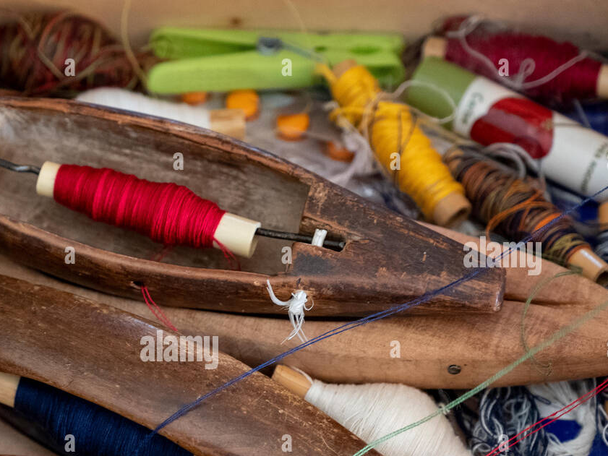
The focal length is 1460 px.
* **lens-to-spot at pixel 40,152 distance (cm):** 50
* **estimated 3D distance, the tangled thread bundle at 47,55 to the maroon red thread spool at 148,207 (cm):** 10
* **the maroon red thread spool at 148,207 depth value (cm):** 47
